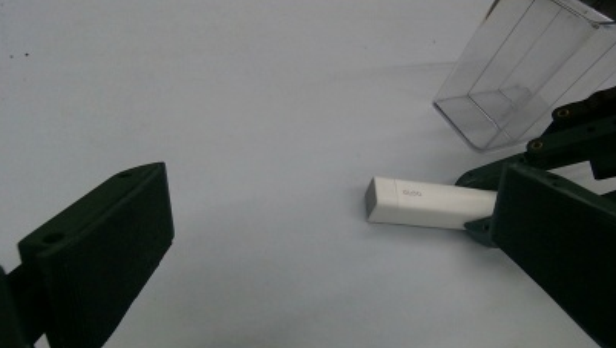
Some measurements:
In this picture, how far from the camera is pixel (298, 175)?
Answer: 200 mm
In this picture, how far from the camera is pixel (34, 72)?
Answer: 208 mm
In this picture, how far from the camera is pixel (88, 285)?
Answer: 61 mm
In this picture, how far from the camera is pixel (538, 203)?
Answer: 79 mm
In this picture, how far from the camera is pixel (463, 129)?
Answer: 259 mm
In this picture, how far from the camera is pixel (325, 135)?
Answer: 226 mm
